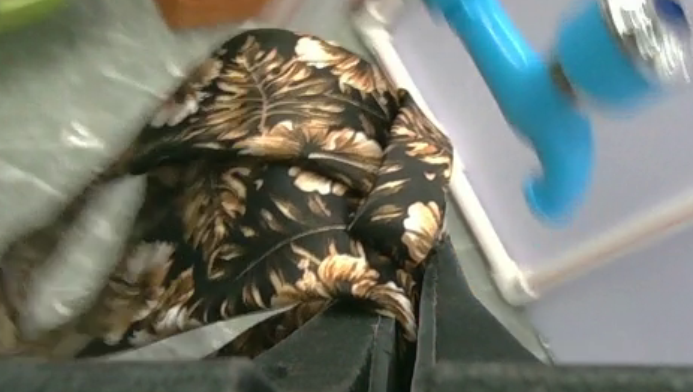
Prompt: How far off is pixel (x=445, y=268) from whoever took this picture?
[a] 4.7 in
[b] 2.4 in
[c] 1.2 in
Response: [a]

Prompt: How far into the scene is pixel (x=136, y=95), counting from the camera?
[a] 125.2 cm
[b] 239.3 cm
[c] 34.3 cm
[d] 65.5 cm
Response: [d]

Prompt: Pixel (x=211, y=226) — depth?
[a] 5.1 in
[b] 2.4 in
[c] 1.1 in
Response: [a]

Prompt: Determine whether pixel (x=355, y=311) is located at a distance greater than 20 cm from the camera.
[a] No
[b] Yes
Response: [a]

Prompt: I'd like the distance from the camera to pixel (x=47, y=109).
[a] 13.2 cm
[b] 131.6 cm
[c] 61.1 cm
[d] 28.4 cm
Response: [c]

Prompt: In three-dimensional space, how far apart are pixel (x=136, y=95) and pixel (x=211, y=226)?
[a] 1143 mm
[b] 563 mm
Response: [b]

